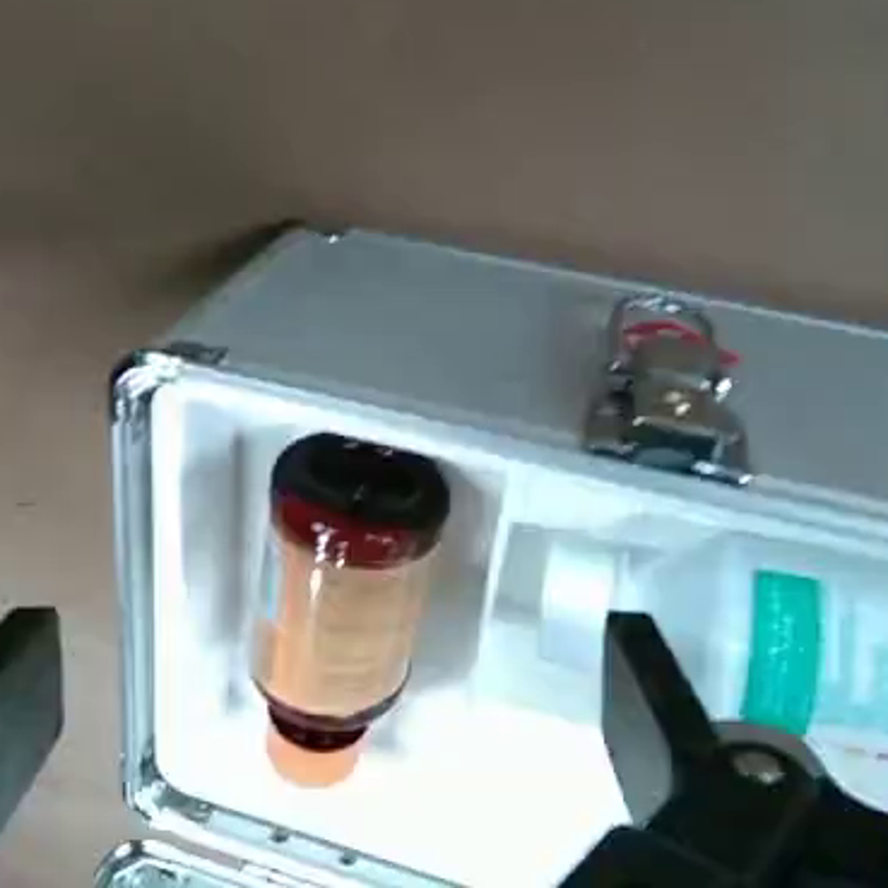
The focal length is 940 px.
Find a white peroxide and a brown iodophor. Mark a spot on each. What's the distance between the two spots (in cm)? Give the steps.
White peroxide: pixel (853, 658), depth ≈ 19.3 cm
Brown iodophor: pixel (340, 612), depth ≈ 22.1 cm
Gap in the image plane ≈ 10.8 cm
Depth gap = 22.1 − 19.3 = 2.8 cm
Straight-line distance = √(gap in the image plane² + depth gap²) = √(10.8² + 2.8²) = 11.2 cm
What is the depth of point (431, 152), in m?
0.30
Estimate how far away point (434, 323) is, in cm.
24.3
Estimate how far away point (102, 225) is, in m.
0.34
